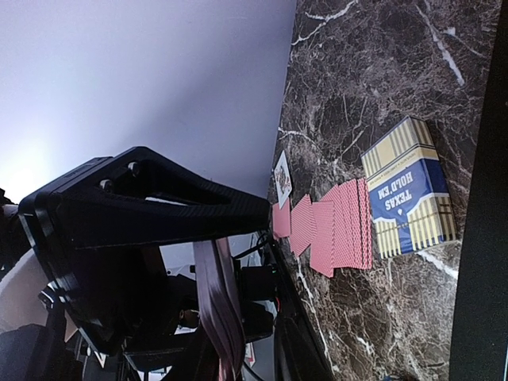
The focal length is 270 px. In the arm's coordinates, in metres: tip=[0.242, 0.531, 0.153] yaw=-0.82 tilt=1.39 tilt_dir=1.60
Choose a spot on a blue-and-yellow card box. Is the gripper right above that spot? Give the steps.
Blue-and-yellow card box: pixel (406, 182)
Spot straight below the gripper: (465, 286)
Gap right in the picture: about -0.029 m
Gap up in the picture: about 0.074 m
Picture right, in the arm's axes = (cos(yaw), sin(yaw)) = (cos(-0.82), sin(-0.82)) = (0.682, -0.731)
Picture up, in the arm's axes = (-sin(yaw), cos(yaw)) = (0.731, 0.682)
Move = gap right * picture right + gap up * picture up = -0.029 * (0.682, -0.731) + 0.074 * (0.731, 0.682) = (0.034, 0.072) m
Target = tip + move = (0.242, 0.531) + (0.034, 0.072) = (0.276, 0.603) m
Length of the move = sqrt(0.034^2 + 0.072^2) = 0.080 m
Lined up (within 0.02 m)? 0.080 >= 0.02, so no
